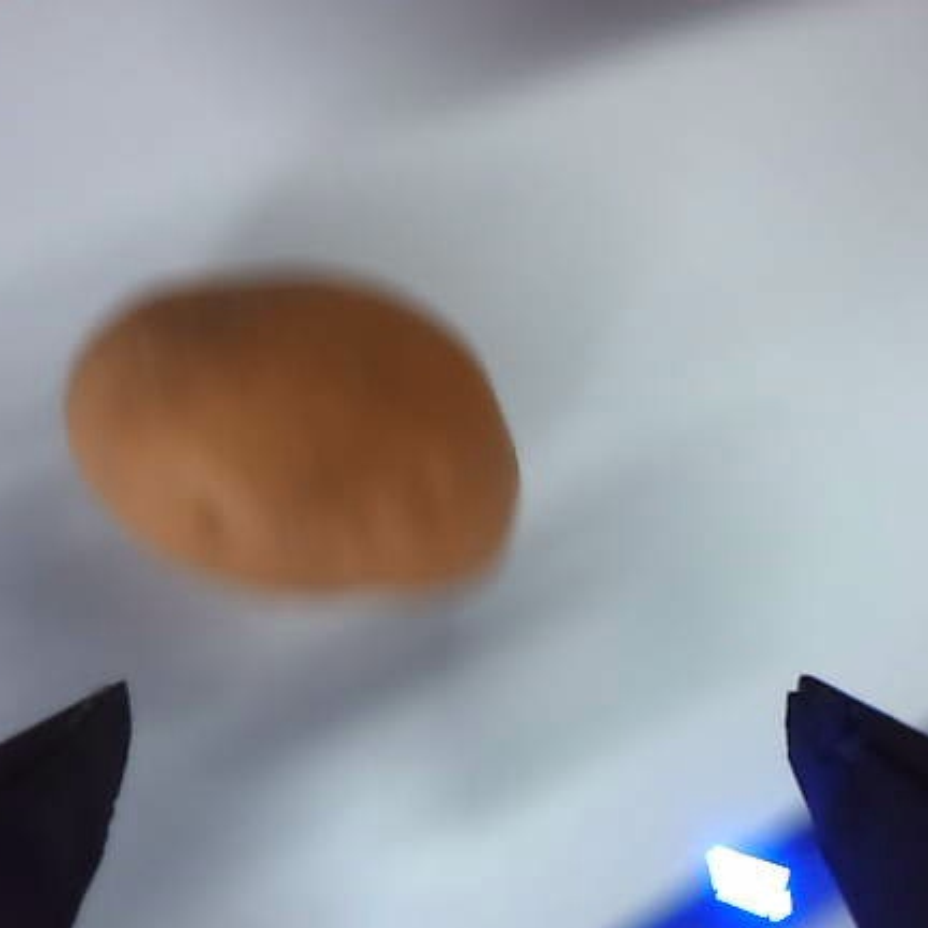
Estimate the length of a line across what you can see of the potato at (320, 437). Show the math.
Actual size ~ 8.4 cm
Edge pixels: (69, 437), (510, 437)
Size in the image = 510 - 69 = 441 px
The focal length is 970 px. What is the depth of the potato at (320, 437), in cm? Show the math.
Distance from the camera = focal length * actual size / size in the image = 970 * 8.4 / 441 = 18.5 cm
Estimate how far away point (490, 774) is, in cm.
23.4
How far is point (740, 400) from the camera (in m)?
0.26
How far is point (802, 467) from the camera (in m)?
0.26
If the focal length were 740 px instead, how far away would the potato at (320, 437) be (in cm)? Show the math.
Distance from the camera = focal length * actual size / size in the image = 740 * 8.4 / 441 = 14.1 cm
